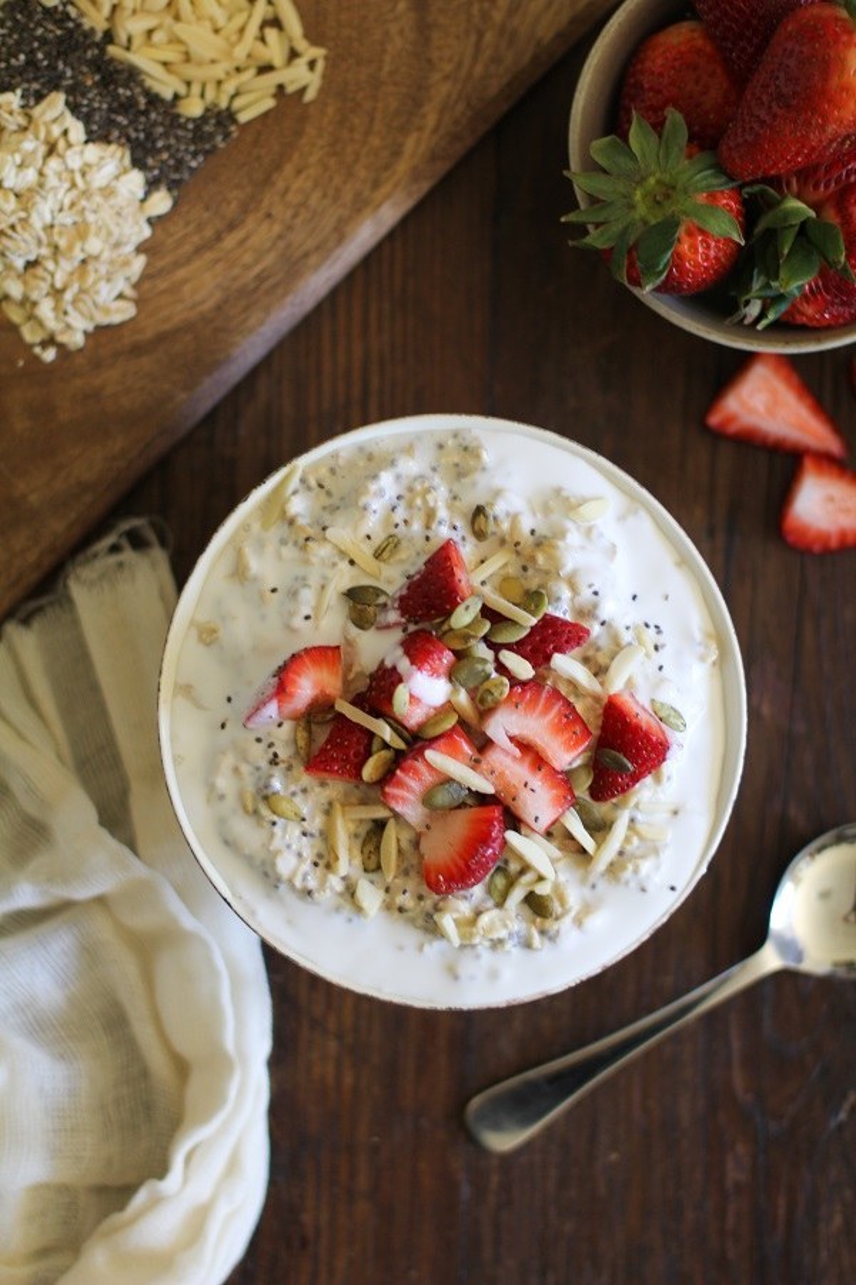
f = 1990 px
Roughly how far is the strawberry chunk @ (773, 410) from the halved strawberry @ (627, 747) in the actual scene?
About 6.2in, straight-line.
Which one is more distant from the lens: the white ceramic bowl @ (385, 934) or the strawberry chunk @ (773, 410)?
It would be the strawberry chunk.
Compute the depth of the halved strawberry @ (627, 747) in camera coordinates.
Somewhere near 19.9in.
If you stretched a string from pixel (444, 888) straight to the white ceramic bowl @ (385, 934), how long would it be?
About 1.1in apart.
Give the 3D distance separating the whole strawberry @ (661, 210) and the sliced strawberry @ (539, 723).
About 5.7in.
